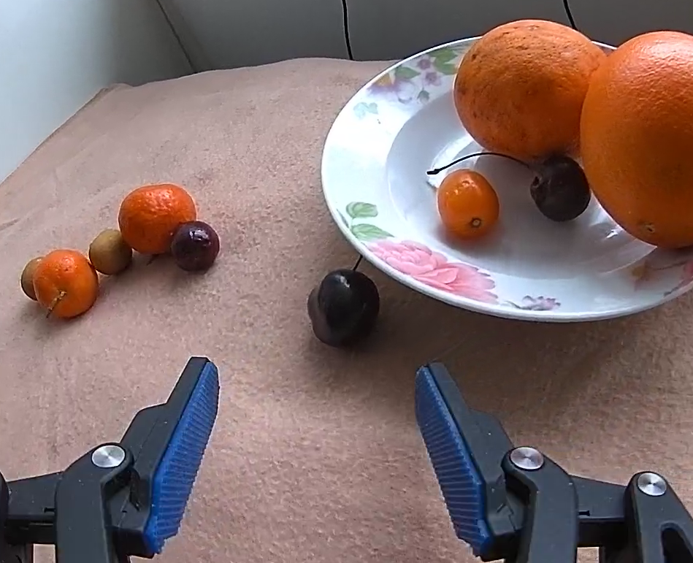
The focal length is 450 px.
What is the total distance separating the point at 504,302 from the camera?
12.1cm

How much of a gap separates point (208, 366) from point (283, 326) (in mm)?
65

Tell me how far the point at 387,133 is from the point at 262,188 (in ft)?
0.244

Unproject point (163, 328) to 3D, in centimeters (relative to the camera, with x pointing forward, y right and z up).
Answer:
(19.2, -8.3, -2.2)

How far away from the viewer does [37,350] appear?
7.97 inches

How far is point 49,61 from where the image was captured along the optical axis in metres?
0.369

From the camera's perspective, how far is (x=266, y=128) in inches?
10.71

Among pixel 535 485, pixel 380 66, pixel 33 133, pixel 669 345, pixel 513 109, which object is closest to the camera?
pixel 535 485

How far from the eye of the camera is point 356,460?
13.3cm

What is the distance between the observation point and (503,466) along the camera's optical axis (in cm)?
7.8

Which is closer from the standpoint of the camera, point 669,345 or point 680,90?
point 680,90

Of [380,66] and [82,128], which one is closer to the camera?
[380,66]

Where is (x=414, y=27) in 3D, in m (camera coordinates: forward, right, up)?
(0.389, 0.071, 0.248)

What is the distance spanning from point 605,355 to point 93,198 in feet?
1.061

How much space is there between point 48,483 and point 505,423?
122 millimetres

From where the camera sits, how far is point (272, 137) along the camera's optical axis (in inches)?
10.32

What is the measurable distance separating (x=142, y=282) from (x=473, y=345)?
164 millimetres

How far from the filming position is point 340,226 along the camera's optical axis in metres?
0.154

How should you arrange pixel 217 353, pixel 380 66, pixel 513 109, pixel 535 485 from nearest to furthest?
pixel 535 485 < pixel 513 109 < pixel 217 353 < pixel 380 66

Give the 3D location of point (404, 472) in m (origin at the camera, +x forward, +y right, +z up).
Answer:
(0.127, 0.018, -0.058)

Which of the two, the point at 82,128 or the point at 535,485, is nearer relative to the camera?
the point at 535,485

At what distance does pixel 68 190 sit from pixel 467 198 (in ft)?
1.033

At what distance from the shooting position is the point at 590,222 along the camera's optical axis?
0.158m
